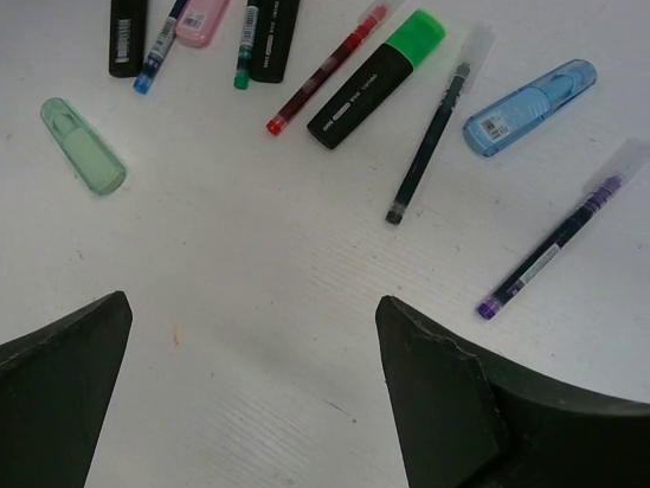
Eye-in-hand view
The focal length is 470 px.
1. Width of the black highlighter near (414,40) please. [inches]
1.0
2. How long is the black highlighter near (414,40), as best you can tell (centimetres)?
10.6
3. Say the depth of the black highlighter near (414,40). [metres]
0.291
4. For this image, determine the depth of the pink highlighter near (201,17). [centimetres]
32.0
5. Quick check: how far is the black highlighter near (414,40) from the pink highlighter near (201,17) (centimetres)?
14.5
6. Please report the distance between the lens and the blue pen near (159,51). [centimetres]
32.7
